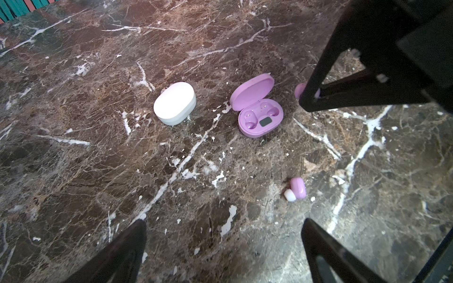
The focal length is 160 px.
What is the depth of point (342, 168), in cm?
18.8
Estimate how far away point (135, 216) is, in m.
0.181
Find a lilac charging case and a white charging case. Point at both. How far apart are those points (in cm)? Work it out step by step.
Lilac charging case: at (260, 118), depth ≈ 20.0 cm
White charging case: at (175, 102), depth ≈ 20.7 cm
Gap across the image ≈ 11.0 cm
Depth gap = 20.7 − 20.0 = 0.7 cm
Total distance = √(gap across the image² + depth gap²) = √(11.0² + 0.7²) = 11.0 cm
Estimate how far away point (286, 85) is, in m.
0.239
